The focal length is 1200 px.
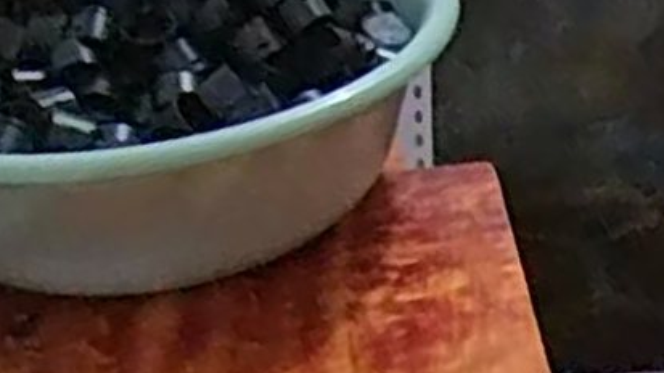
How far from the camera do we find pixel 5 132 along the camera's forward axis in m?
0.47

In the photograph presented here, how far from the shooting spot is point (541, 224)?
68.37 inches

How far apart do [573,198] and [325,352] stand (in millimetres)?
1322

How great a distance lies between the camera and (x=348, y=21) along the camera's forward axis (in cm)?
57.0

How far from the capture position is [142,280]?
50.3 cm

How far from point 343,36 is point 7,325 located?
19.3 centimetres

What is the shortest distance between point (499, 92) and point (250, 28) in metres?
1.14

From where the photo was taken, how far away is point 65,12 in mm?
547

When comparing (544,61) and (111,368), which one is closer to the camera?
(111,368)

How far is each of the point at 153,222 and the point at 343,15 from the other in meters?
0.16

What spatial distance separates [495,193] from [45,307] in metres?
0.21

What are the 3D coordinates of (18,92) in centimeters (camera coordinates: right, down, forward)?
(-13.5, -4.1, 52.5)

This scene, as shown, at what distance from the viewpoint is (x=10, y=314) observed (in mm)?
524

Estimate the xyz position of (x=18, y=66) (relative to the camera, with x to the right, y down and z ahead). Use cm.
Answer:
(-13.9, -5.3, 53.8)

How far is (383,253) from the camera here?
1.772ft

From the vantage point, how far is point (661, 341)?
1.78 metres

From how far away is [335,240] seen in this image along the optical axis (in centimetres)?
54.0

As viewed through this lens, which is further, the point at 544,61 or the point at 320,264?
the point at 544,61

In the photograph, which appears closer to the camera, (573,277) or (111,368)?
(111,368)

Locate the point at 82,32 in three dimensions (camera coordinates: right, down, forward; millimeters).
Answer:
(-110, -68, 534)

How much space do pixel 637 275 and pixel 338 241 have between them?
1.34 meters
